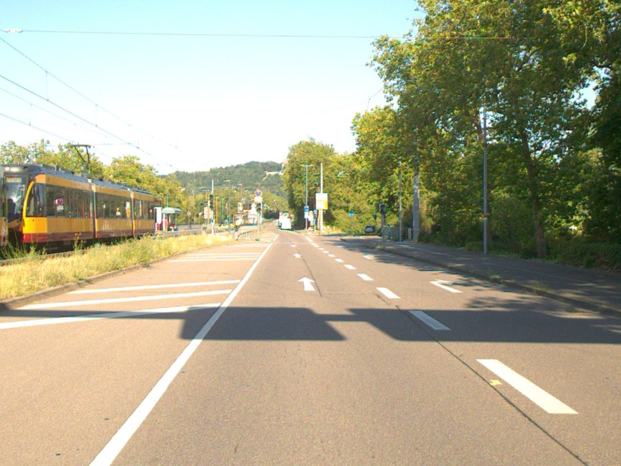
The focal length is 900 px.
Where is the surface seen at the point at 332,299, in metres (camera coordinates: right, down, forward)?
(0.47, 1.32, 18.71)

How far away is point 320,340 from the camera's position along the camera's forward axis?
11.8 m

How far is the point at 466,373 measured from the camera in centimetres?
934

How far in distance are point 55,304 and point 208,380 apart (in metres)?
8.27

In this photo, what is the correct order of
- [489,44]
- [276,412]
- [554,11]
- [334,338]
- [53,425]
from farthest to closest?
[489,44] > [554,11] > [334,338] > [276,412] > [53,425]

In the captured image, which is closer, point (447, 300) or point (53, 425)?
point (53, 425)

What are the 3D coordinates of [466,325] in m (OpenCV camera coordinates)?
(2.43, 1.37, 13.97)

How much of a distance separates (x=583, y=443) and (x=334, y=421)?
1866mm

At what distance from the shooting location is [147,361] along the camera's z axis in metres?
9.75

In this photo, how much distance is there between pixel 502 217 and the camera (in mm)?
42493

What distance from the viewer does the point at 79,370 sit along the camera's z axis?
9050 mm

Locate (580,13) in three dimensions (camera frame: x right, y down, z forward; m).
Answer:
(5.44, -4.21, 17.92)

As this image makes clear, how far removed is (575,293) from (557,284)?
2.60 m

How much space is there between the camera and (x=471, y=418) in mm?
7036

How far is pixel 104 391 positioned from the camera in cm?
793

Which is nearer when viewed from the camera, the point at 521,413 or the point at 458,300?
the point at 521,413

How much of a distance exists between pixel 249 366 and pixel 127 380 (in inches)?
59.5

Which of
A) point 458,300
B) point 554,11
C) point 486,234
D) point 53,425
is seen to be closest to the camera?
point 53,425

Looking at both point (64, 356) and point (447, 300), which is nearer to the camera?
point (64, 356)

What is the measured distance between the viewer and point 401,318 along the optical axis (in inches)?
590

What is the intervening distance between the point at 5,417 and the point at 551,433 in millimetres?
4113

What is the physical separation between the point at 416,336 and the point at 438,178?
4459cm

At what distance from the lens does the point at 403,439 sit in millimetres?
6363
